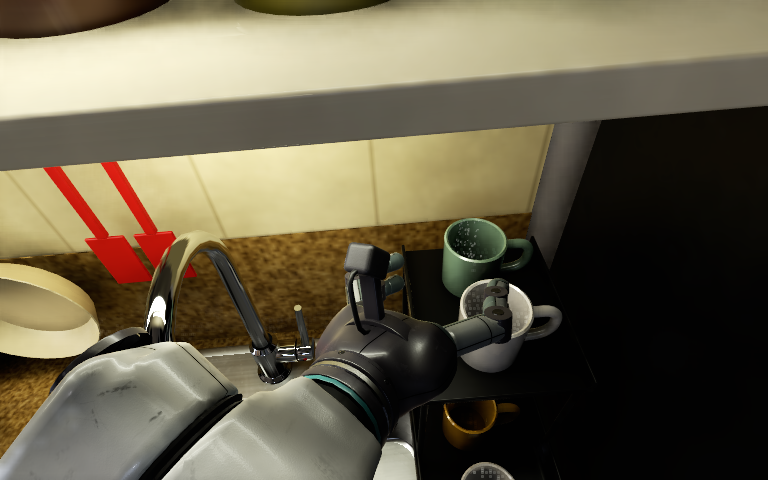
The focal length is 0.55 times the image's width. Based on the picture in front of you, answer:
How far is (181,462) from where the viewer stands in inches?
6.21

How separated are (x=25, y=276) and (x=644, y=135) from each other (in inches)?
26.66

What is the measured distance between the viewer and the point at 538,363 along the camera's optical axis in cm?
43.9

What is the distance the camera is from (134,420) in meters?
0.165

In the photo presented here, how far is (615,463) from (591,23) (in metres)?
0.513

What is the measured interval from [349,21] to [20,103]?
10.4cm

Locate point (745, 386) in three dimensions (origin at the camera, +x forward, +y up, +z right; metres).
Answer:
(0.300, -0.102, 0.252)

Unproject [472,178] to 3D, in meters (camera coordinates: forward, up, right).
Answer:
(0.525, 0.075, 0.108)

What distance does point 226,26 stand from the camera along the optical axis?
15.8 cm

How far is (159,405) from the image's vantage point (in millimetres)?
170

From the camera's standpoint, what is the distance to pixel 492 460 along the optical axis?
57.0cm

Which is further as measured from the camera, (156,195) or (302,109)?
(156,195)

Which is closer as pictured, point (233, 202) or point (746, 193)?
point (746, 193)

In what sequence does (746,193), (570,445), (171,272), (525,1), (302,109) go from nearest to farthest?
(302,109) < (525,1) < (746,193) < (171,272) < (570,445)

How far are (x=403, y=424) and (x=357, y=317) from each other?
1.794ft

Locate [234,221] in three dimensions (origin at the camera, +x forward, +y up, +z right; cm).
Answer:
(54.7, 2.3, -19.0)

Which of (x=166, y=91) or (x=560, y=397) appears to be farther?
(x=560, y=397)

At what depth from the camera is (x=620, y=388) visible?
0.463m

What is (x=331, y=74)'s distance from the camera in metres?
0.125

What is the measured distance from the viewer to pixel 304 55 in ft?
0.446

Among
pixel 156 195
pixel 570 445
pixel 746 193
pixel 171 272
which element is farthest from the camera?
pixel 570 445

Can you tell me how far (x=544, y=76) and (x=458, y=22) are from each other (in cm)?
4.4

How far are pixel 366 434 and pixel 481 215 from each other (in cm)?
41.0
